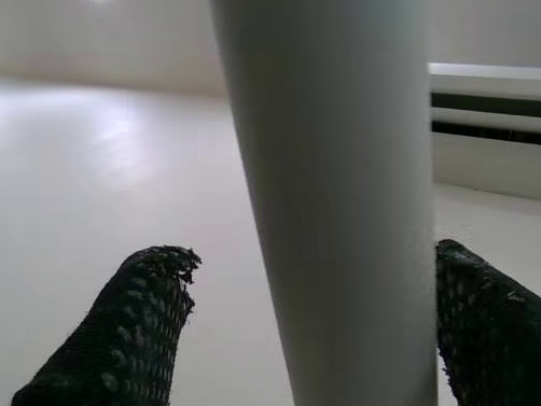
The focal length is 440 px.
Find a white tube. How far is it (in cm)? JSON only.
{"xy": [324, 61], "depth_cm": 5.9}
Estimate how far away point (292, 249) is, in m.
0.071
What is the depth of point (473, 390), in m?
0.074
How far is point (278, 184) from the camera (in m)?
0.067
